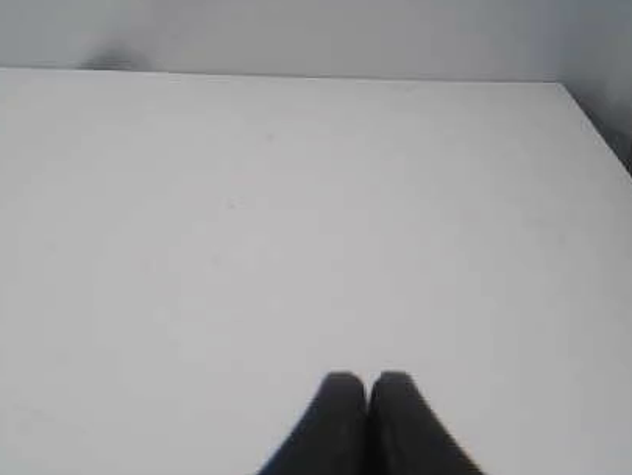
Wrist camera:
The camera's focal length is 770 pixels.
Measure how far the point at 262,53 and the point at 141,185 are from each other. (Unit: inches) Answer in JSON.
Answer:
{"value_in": 9.2}
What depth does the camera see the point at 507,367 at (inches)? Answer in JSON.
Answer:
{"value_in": 15.8}
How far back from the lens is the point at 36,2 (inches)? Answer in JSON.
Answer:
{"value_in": 27.3}
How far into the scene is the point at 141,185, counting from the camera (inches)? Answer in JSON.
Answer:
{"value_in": 21.8}
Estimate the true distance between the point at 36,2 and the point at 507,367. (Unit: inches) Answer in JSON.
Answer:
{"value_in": 20.7}
